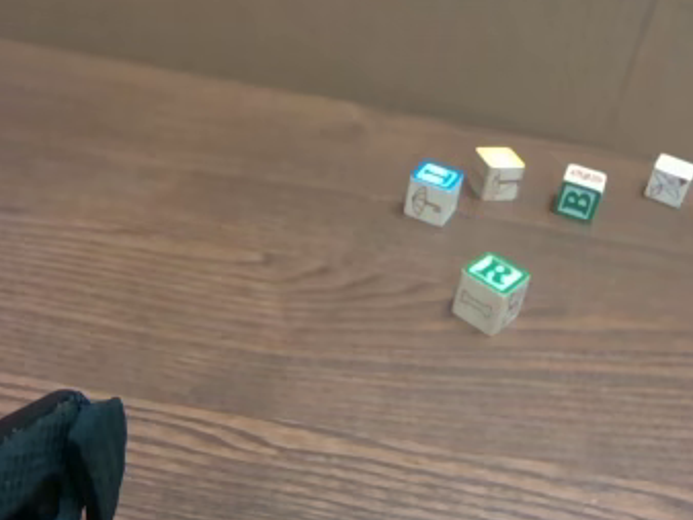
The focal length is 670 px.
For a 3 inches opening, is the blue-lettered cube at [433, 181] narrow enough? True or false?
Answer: true
